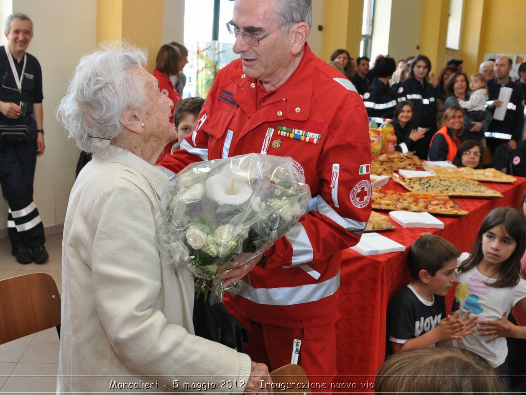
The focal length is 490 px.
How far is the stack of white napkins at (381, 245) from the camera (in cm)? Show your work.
Edge pixels: (351, 248), (400, 243)
Actual size ≈ 23.7 cm
Apparent size = √((400 − 351)² + (248 − 243)²) = 49 px
Distance from the camera = focal length × actual size ÷ apparent size = 490 × 23.7 ÷ 49 = 237.0 cm
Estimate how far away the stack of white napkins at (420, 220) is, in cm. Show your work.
Edge pixels: (390, 218), (441, 221)
Actual size ≈ 29.6 cm
Apparent size = √((441 − 390)² + (221 − 218)²) = 51 px
Distance from the camera = focal length × actual size ÷ apparent size = 490 × 29.6 ÷ 51 = 284.4 cm
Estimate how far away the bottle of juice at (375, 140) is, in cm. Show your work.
Edge pixels: (371, 128), (374, 157)
Actual size ≈ 24.5 cm
Apparent size = √((374 − 371)² + (157 − 128)²) = 29 px
Distance from the camera = focal length × actual size ÷ apparent size = 490 × 24.5 ÷ 29 = 414.0 cm
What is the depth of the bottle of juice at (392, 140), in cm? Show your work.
Edge pixels: (392, 131), (390, 153)
Actual size ≈ 20.1 cm
Apparent size = √((392 − 390)² + (153 − 131)²) = 22 px
Distance from the camera = focal length × actual size ÷ apparent size = 490 × 20.1 ÷ 22 = 447.7 cm
